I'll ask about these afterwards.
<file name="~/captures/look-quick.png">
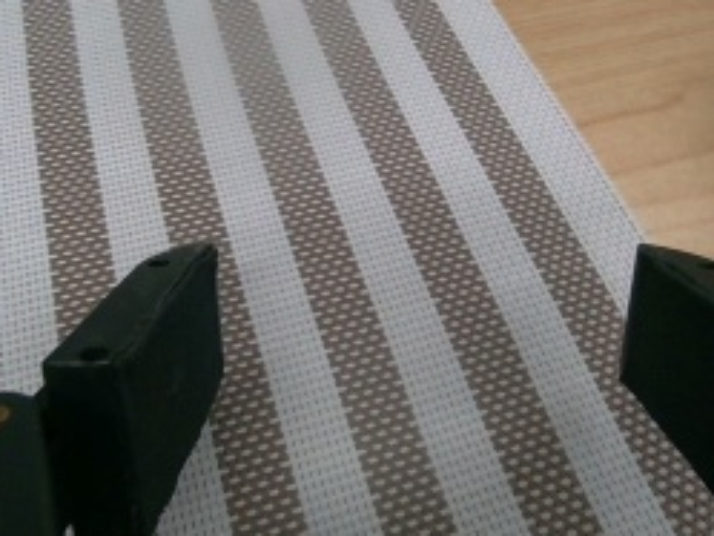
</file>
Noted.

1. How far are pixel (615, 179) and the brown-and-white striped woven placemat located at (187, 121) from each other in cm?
Straight-line distance, pixel (615, 179) to the brown-and-white striped woven placemat located at (187, 121): 10 cm.
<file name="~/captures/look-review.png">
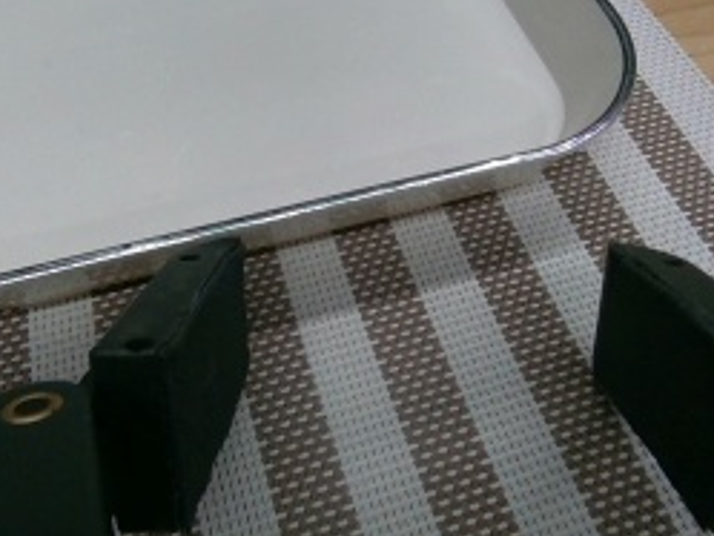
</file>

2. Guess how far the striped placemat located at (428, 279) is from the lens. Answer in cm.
From the lens, the striped placemat located at (428, 279) is about 11 cm away.
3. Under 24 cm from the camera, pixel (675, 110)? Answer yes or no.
Yes
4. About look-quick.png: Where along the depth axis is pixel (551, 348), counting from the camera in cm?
In camera coordinates, pixel (551, 348) has a depth of 12 cm.
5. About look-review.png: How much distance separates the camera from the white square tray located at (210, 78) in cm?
The distance between the lens and the white square tray located at (210, 78) is 14 cm.
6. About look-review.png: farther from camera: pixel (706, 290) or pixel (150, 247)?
From the camera's viewpoint, the farther of pixel (706, 290) and pixel (150, 247) is pixel (150, 247).
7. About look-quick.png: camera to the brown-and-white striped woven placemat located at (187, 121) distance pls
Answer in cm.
The brown-and-white striped woven placemat located at (187, 121) lies at roughly 14 cm from the camera.
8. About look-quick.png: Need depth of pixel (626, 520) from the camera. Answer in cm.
Seen from the camera, pixel (626, 520) lies at a depth of 10 cm.
